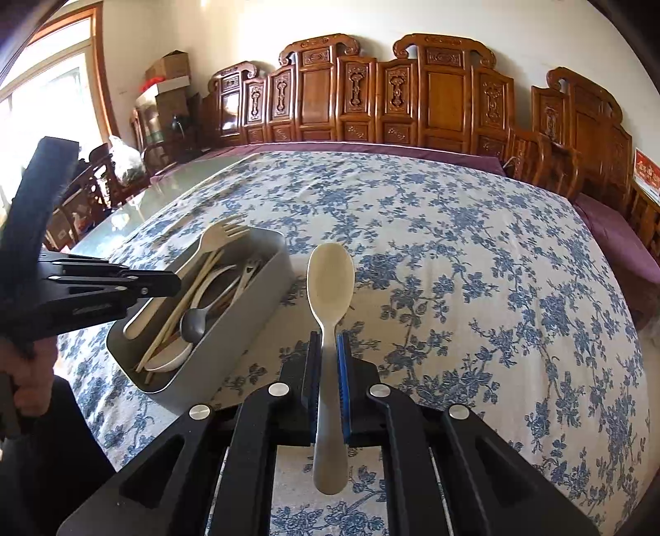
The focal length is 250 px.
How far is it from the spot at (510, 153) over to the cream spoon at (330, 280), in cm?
My estimate is 120.4 cm.
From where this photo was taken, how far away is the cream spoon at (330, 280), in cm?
About 16.2 cm from the camera.
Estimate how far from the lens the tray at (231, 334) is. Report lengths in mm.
Approximately 202 mm.
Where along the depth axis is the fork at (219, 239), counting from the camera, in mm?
Its depth is about 283 mm.
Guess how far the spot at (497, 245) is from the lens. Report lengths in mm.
Maybe 305 mm.
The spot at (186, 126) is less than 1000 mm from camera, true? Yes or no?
No
